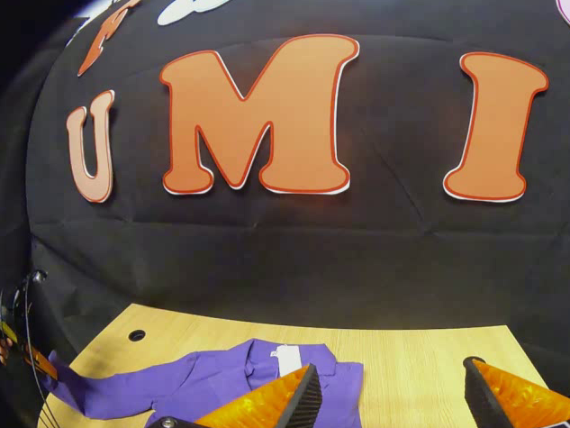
[INFO] farther from lens, the surface at (541, 223) or the surface at (288, 292): surface at (288, 292)
[INFO] sensor-to-surface at (212, 137) distance (millimetres): 486
[INFO] Distance (the surface at (408, 187), the surface at (244, 56)) (millimetres): 376
[INFO] the surface at (461, 50) distance from viewpoint (millimetres): 324
[INFO] the surface at (244, 56) distance to camera (millimetres): 415
